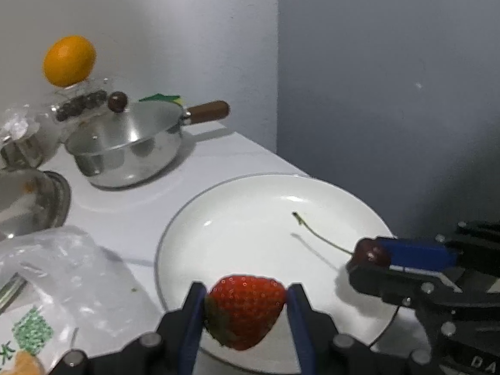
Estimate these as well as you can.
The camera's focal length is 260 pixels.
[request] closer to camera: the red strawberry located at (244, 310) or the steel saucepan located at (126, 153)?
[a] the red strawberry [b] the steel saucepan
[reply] a
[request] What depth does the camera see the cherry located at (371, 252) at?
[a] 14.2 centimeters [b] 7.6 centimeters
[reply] a
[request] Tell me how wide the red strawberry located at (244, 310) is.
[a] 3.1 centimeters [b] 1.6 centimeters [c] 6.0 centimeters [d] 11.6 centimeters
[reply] a
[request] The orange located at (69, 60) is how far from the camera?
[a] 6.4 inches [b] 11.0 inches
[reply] b
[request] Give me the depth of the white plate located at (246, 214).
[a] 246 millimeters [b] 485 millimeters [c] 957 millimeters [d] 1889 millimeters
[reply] a
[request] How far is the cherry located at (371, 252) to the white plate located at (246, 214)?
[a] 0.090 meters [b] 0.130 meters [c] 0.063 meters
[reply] b
